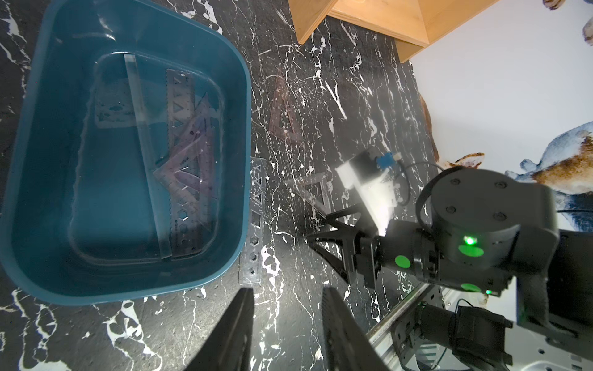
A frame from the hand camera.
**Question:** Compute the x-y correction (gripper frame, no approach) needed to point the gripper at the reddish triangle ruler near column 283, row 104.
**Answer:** 1.0 cm to the left, 3.9 cm up

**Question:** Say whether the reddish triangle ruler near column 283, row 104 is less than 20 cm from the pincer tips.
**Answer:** no

